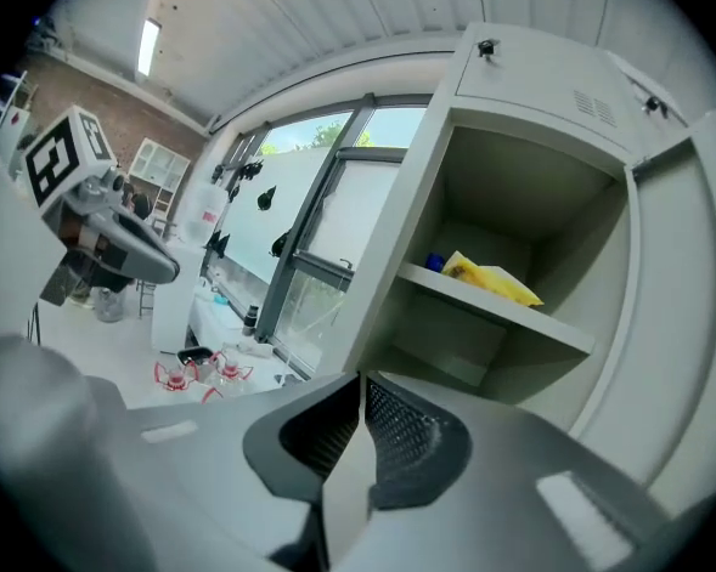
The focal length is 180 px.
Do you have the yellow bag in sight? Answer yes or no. yes
